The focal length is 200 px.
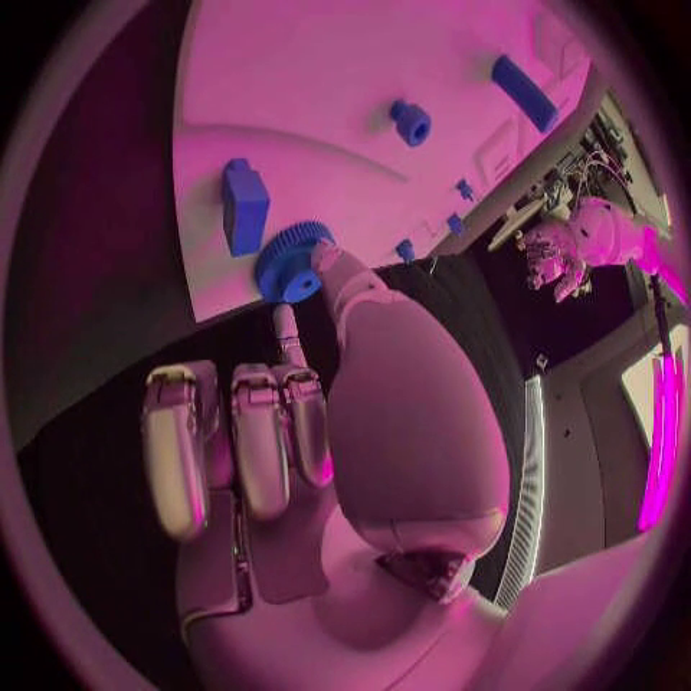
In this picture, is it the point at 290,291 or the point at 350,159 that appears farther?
the point at 290,291

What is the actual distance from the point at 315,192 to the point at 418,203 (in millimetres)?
122

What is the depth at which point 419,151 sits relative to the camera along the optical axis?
0.298 ft

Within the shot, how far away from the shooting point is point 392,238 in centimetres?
20.0

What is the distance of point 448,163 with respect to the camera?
0.12 meters

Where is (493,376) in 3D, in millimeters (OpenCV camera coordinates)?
(1157, 193, 1194)

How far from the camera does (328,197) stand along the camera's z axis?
0.317ft

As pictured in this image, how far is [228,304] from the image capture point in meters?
0.13

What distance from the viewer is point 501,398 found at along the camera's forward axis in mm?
1173

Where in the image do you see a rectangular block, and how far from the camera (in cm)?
(245, 206), 5.2 cm

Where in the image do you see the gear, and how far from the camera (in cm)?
[292,261], 11.5 cm

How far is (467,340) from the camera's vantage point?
1.13 m

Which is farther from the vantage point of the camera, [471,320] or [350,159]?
[471,320]

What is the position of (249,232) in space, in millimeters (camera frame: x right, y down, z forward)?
(-33, -32, 61)

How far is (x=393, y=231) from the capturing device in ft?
0.61

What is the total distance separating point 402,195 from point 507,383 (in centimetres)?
191.1

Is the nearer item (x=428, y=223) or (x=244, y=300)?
(x=244, y=300)

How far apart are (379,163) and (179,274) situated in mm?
122
